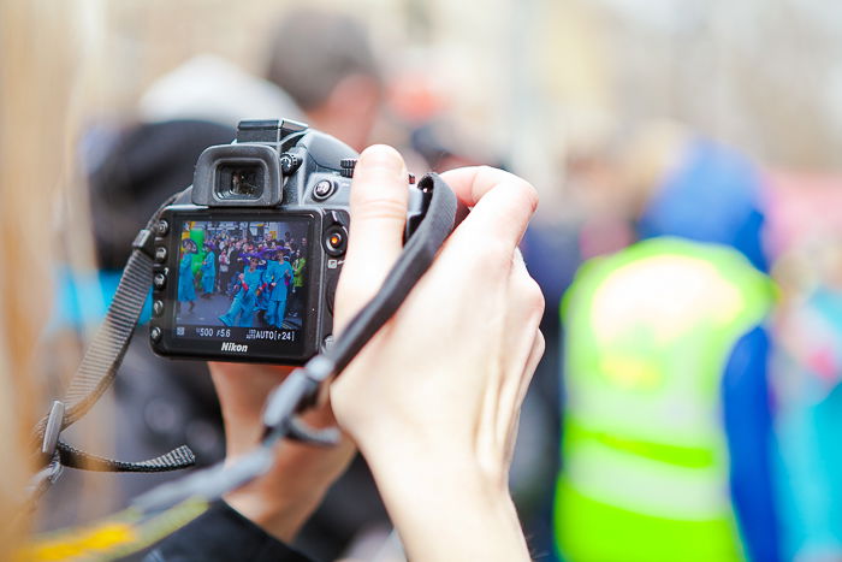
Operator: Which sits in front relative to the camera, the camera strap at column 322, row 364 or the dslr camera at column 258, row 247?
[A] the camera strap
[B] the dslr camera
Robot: [A] the camera strap
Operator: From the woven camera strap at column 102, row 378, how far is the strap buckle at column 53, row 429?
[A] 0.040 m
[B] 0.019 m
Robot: [A] 0.040 m
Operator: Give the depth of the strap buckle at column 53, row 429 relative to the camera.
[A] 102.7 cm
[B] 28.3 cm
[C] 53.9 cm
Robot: [C] 53.9 cm
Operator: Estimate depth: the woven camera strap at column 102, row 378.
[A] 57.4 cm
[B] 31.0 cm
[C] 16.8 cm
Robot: [A] 57.4 cm
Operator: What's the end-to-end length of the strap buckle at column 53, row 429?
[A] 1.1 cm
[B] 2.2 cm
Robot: [B] 2.2 cm
